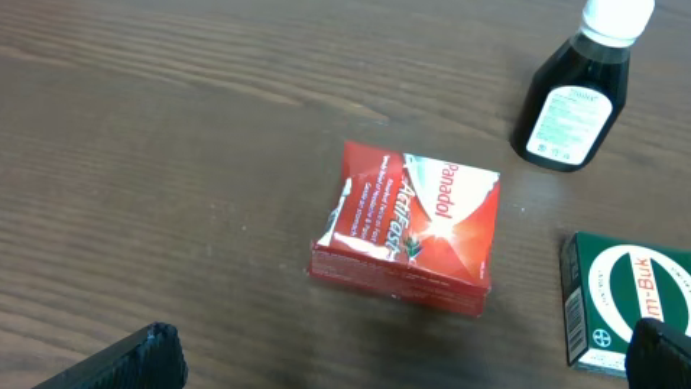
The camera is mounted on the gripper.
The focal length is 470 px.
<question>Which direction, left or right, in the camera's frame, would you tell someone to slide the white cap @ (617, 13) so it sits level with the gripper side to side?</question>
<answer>Left</answer>
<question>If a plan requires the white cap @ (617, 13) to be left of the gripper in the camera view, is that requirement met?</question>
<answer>No</answer>
